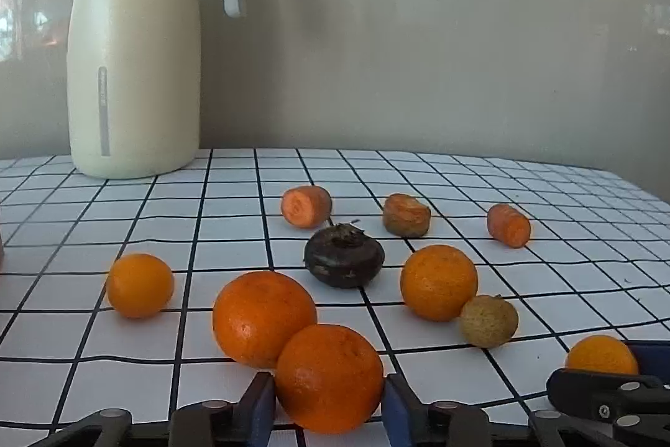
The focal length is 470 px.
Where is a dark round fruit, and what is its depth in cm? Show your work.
Location: (343, 256)
Opposite edges: (312, 235), (373, 278)
Size in pixels = √((373 − 312)² + (278 − 235)²) = 75 px
Actual size ≈ 4.1 cm
Distance = focal length × actual size ÷ size in pixels = 470 × 4.1 ÷ 75 = 25.7 cm
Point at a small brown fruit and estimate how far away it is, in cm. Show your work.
Location: (488, 320)
Opposite edges: (479, 347), (497, 297)
Size in pixels = √((497 − 479)² + (347 − 297)²) = 53 px
Actual size ≈ 2.5 cm
Distance = focal length × actual size ÷ size in pixels = 470 × 2.5 ÷ 53 = 22.2 cm
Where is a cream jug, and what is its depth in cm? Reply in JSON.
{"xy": [134, 42], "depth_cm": 33.7}
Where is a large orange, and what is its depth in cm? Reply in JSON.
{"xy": [328, 377], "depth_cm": 13.6}
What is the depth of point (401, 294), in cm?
23.5
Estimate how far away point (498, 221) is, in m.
0.321
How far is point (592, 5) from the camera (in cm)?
51.4
